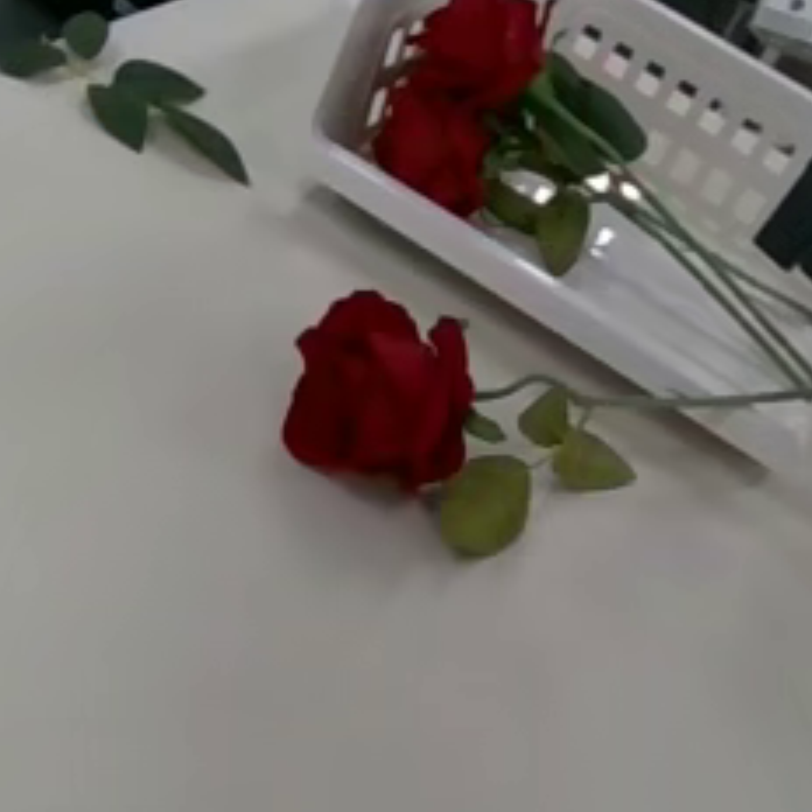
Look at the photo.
Not the length, the width: how wide is the red rose @ (x=369, y=386) in metres?
Answer: 0.073
Tell me if the green leaf @ (x=491, y=502) would slide into a 0.06 meters opening without touching the sides. Return a boolean.
Answer: true
Camera-to-red rose @ (x=369, y=386) range in metres?
Answer: 0.584
Could you work out the distance between the green leaf @ (x=491, y=502) and the red rose @ (x=369, y=386) in metres?
Answer: 0.079
Range to the green leaf @ (x=491, y=502) in metres?
Answer: 0.614
